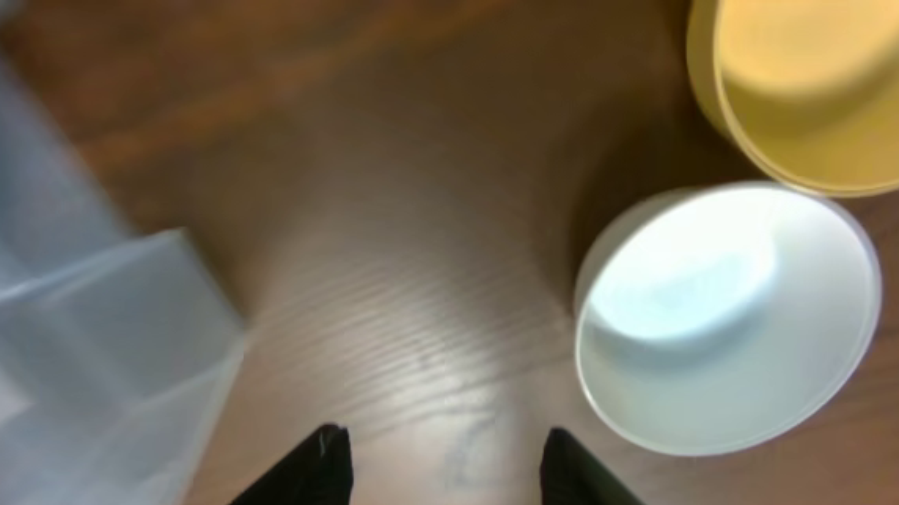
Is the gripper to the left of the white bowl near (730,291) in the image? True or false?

true

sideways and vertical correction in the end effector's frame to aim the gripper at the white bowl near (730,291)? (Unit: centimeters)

13.8 centimeters to the right / 3.5 centimeters down

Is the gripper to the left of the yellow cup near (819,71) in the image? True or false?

true

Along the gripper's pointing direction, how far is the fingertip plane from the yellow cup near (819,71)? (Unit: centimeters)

15.3 centimeters

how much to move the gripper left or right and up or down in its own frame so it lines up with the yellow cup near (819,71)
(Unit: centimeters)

15.5 centimeters to the right / 6.3 centimeters up

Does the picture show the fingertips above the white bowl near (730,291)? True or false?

false

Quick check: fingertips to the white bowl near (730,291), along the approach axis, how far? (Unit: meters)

0.149 meters

